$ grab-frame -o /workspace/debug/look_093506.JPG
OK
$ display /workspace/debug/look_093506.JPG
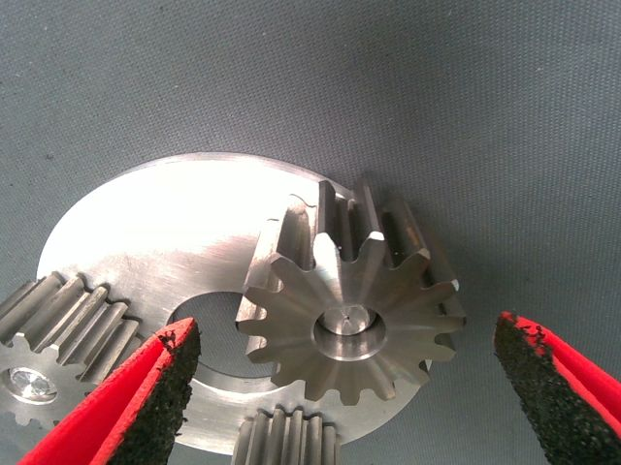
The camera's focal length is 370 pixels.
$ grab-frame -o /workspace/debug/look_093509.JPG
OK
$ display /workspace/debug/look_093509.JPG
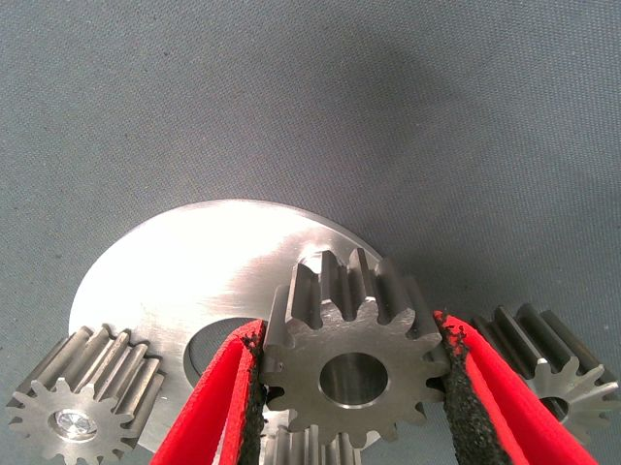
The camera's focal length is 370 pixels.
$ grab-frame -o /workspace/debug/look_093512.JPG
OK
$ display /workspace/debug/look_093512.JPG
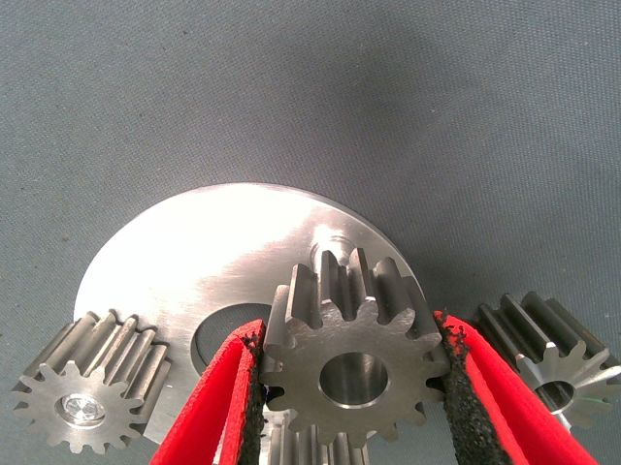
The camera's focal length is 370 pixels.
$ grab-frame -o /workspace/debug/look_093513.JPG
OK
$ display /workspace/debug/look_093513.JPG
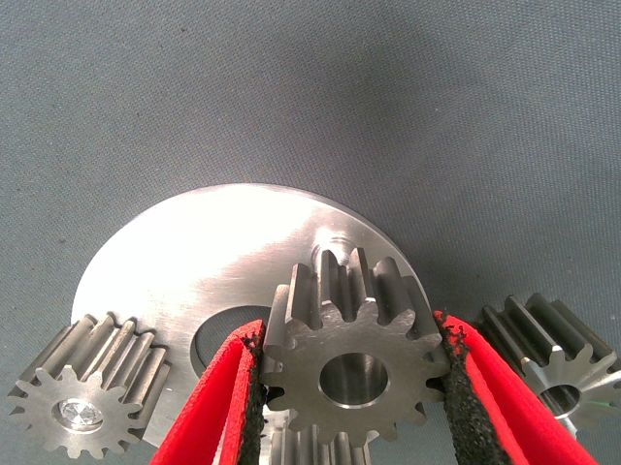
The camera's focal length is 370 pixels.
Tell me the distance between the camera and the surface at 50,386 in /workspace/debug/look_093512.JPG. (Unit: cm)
approx. 11.5 cm
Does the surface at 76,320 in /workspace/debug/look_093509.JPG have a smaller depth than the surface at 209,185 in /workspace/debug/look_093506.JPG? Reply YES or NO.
NO
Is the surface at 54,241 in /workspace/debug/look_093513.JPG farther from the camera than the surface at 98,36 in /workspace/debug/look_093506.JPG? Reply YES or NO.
YES
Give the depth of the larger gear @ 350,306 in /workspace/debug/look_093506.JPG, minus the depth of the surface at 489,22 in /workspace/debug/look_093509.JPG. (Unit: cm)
-2.2 cm
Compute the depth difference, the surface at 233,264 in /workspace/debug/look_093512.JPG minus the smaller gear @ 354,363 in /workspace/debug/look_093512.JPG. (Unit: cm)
approx. 4.1 cm
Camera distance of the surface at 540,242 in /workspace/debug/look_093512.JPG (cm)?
approx. 14.0 cm
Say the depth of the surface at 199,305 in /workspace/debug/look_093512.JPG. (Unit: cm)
approx. 13.5 cm
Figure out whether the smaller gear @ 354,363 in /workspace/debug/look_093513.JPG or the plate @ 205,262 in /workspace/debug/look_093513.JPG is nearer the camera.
the smaller gear
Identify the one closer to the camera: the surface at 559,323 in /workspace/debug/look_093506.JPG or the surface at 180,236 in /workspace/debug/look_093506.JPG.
the surface at 180,236 in /workspace/debug/look_093506.JPG
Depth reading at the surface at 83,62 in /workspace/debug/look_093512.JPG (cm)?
approx. 10.9 cm
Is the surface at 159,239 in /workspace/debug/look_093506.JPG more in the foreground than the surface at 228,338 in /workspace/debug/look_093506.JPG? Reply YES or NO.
YES
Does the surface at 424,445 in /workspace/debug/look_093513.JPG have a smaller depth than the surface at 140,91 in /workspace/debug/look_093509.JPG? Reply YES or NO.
NO
